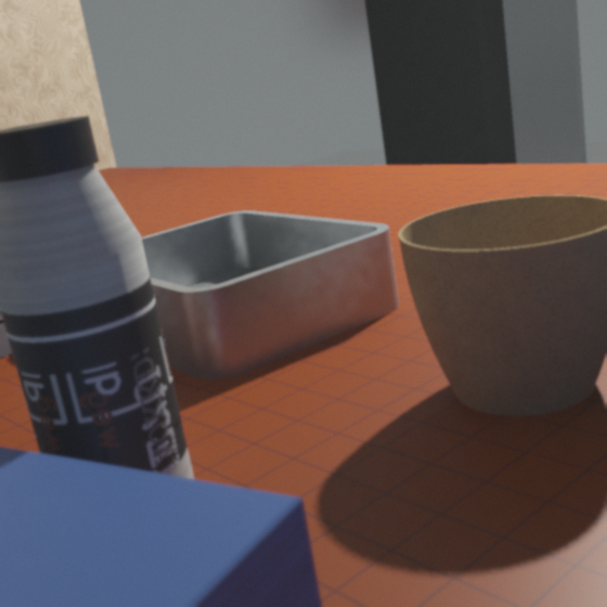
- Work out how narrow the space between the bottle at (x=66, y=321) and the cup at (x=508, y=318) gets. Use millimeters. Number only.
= 85
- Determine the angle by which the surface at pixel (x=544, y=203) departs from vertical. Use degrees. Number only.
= 2
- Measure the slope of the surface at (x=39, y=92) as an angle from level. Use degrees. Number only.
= 90
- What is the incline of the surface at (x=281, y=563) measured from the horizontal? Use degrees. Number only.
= 90
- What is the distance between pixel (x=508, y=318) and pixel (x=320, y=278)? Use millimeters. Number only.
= 133
